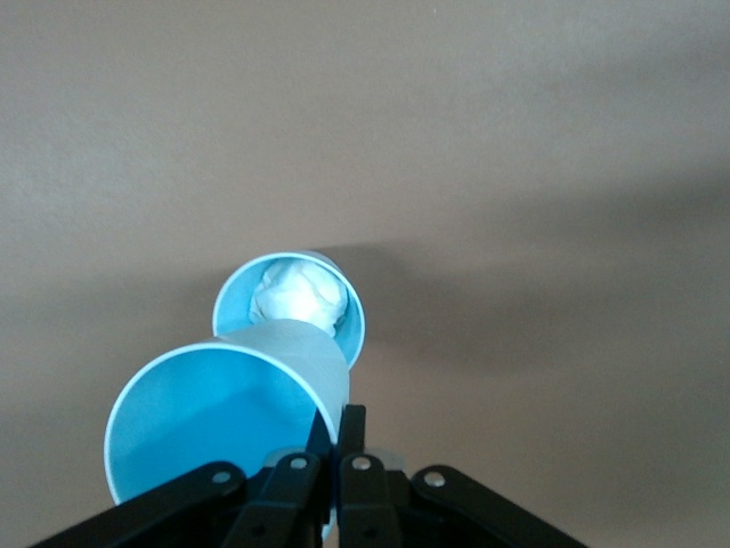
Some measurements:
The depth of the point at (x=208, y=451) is 16.8 cm.
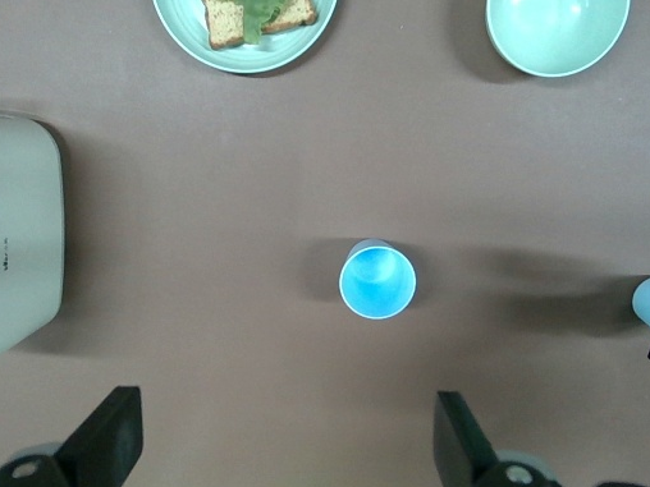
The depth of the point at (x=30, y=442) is 65.4 cm.
